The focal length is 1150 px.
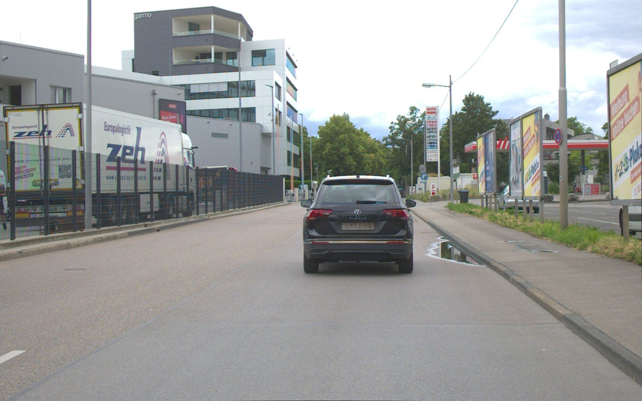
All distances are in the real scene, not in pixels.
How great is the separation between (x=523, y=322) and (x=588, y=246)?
1102cm

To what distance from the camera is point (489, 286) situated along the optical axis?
54.4 ft

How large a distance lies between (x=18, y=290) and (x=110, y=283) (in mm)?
1635

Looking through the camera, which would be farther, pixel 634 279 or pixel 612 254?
pixel 612 254

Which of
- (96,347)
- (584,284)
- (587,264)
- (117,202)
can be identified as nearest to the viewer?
(96,347)

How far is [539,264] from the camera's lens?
19.5 meters

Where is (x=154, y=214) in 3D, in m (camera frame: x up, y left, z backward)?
(-0.57, 5.43, -37.98)

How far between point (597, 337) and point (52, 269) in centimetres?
1140

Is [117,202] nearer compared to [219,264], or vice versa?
[219,264]

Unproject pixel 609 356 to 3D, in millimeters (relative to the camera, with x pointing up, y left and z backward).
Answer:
(-1394, -2548, -10056)

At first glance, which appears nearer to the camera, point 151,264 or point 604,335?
point 604,335

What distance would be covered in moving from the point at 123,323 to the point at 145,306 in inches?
67.5

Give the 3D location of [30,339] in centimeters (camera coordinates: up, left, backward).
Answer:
(-137, 277, -1103)

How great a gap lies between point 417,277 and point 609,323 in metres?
6.53

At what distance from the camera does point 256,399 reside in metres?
8.05

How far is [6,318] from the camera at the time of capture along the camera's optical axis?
12.7 meters

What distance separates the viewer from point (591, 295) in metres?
14.2

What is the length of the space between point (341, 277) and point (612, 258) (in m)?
5.25

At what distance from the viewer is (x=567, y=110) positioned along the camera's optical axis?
29022 mm

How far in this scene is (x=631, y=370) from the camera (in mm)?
9201

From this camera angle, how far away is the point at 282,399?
8.16 meters

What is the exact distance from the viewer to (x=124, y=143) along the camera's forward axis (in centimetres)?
3960

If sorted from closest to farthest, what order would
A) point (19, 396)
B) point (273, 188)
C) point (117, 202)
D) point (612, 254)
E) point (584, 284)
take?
point (19, 396) → point (584, 284) → point (612, 254) → point (117, 202) → point (273, 188)
